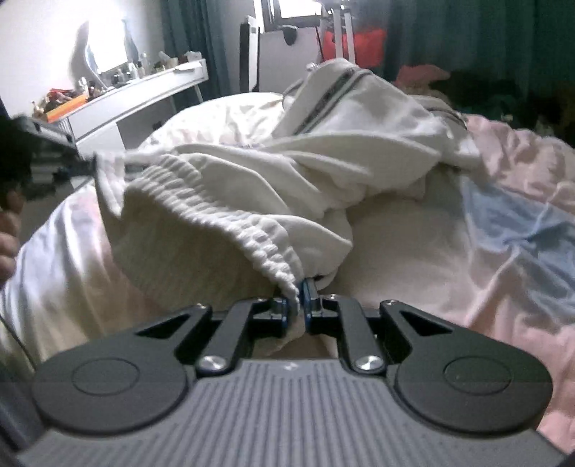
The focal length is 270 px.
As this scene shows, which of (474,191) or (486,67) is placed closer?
(474,191)

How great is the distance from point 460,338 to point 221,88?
6.889ft

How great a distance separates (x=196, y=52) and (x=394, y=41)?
1358mm

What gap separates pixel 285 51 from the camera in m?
1.512

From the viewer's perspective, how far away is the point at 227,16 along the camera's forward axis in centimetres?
146.9

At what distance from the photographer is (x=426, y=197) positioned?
294 mm

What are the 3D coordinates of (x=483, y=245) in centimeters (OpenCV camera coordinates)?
(19.8, 1.8, 22.7)

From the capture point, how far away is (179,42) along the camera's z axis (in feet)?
5.113

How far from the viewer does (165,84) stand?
4.373 feet

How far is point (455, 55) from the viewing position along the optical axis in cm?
108.0

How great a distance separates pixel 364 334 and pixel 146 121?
2109 mm

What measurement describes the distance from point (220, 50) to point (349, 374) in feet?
7.052

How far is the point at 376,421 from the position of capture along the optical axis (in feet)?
0.130

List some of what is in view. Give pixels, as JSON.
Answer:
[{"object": "garment", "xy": [251, 186]}]

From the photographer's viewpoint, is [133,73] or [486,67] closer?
[486,67]

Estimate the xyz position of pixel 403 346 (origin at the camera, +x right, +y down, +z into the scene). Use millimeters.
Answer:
(30, 33, 64)

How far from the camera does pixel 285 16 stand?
1442 mm
